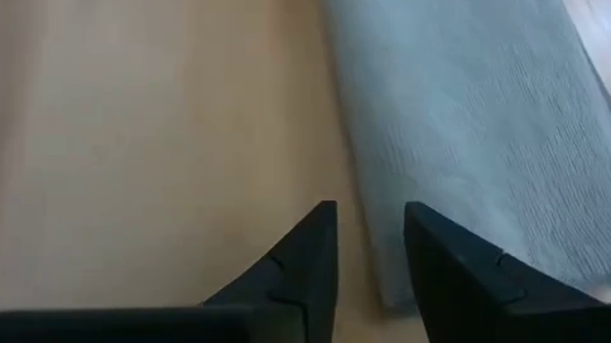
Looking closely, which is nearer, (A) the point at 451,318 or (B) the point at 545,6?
(A) the point at 451,318

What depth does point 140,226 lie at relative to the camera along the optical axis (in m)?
0.110

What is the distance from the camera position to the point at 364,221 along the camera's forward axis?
0.129 m

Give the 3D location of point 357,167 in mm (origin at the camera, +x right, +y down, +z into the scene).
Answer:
(17, -2, 135)

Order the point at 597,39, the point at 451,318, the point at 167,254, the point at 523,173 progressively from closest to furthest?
the point at 451,318
the point at 167,254
the point at 523,173
the point at 597,39

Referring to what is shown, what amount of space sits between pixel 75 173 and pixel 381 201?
85 mm

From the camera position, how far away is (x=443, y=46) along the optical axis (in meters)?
0.166

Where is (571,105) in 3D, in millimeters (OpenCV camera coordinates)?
(118, -29, 171)

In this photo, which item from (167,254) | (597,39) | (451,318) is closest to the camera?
(451,318)

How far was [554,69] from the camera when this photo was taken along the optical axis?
6.97 inches

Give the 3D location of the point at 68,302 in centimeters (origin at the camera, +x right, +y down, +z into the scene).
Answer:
(-5.3, 2.9, 9.9)

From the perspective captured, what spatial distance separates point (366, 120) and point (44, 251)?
0.096 m

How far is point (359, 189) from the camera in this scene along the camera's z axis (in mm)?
132

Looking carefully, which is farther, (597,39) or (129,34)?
(597,39)

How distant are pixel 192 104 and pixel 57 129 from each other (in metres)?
0.035

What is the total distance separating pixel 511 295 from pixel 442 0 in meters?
0.155

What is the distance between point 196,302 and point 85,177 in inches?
1.70

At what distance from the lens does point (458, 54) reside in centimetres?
16.7

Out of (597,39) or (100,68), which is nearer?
(100,68)

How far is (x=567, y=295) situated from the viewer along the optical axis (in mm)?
58

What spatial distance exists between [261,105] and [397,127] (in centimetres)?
4.6

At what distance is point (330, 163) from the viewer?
0.435 feet

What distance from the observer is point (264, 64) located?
141mm
